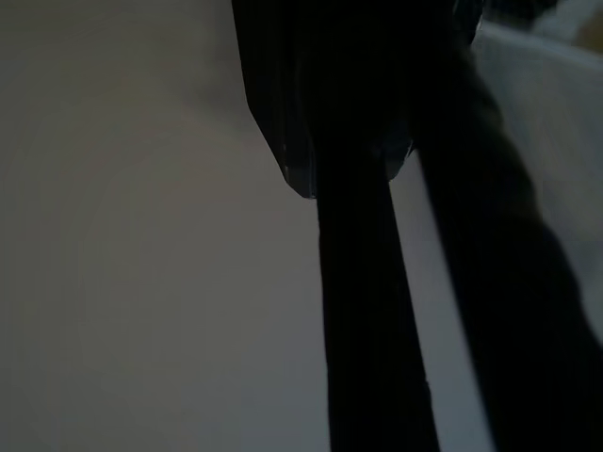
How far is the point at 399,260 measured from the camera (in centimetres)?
6.1

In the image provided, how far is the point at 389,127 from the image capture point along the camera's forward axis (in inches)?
2.60
